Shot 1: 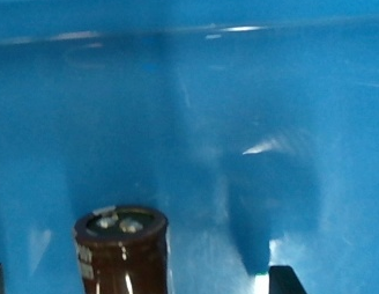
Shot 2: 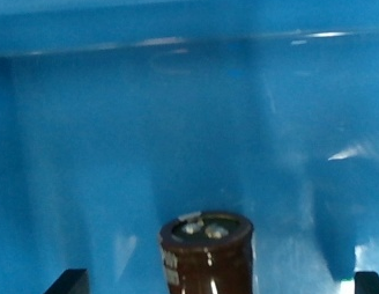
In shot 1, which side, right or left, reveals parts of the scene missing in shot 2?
right
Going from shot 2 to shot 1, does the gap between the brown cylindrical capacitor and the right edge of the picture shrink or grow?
grow
